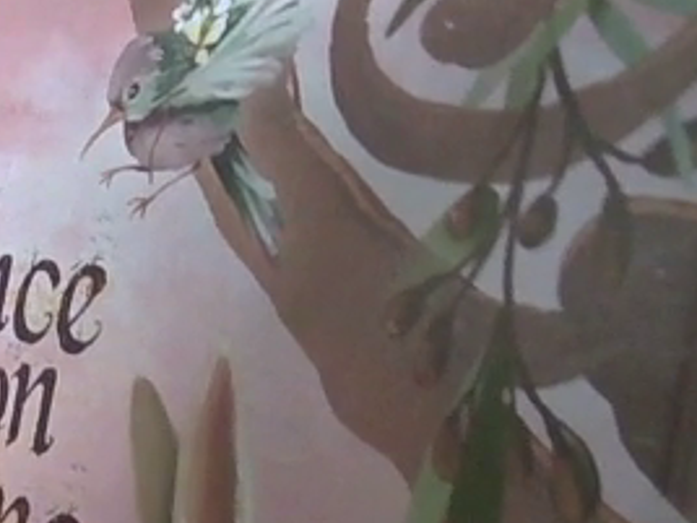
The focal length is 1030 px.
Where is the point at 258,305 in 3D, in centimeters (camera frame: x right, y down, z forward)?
(-0.8, 0.4, 9.6)

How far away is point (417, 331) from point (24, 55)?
0.071 m

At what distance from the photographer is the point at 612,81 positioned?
81 mm

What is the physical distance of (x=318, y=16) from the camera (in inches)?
3.88

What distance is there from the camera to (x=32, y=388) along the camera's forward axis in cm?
11.4

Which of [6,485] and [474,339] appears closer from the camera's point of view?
[474,339]

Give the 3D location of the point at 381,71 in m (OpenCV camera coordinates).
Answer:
(0.003, -0.017, 0.093)

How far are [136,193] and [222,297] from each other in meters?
0.018

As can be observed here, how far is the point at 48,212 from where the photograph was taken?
119mm

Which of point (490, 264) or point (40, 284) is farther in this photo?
point (40, 284)

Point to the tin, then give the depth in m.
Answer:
(355, 482), 0.086 m

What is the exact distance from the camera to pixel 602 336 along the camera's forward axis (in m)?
0.077

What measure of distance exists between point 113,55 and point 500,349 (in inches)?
2.40

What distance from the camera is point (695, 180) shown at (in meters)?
0.076

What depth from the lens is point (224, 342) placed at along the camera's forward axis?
3.84 inches

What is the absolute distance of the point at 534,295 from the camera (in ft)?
0.264

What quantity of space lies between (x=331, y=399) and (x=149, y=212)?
3.2cm
